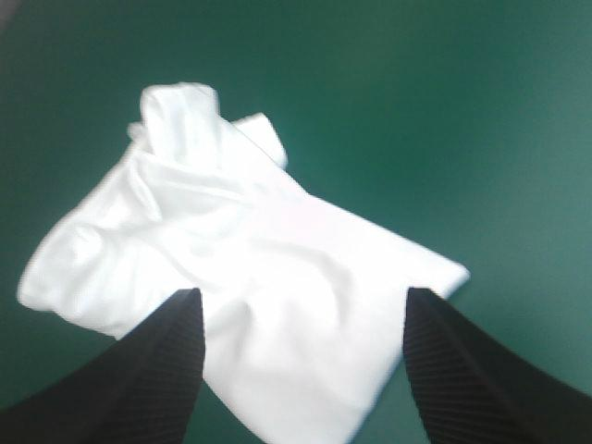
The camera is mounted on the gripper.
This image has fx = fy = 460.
> What is the depth value of the spot at (146, 282)?
The spot at (146, 282) sits about 32.5 centimeters away.
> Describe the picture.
A crumpled white cloth lies on a dark green surface, with two dark gripper fingers reaching in from the bottom of the view.
> Estimate depth: the spot at (413, 179).
Looks like 30.3 centimeters.
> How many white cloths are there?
There is one white cloth.
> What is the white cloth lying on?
The white cloth is lying on a dark green surface.
> How far away does the spot at (159, 61) sit from the point where this was shot?
Estimated at 43.0 centimeters.
> Depth to the spot at (251, 278), please.
Approximately 32.0 centimeters.
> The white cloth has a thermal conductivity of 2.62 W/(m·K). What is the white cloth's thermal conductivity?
The white cloth's thermal conductivity is 2.62 W/(m·K).
